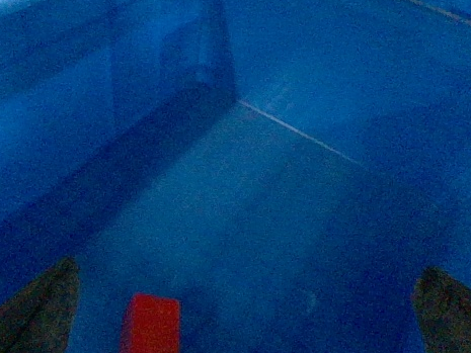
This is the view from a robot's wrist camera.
To face the block @ x=150, y=344 head-on, the hand should translate four centimetres left and fourteen centimetres down.
For the fingertips to be even with the block @ x=150, y=344, the arm must advance nine centimetres.
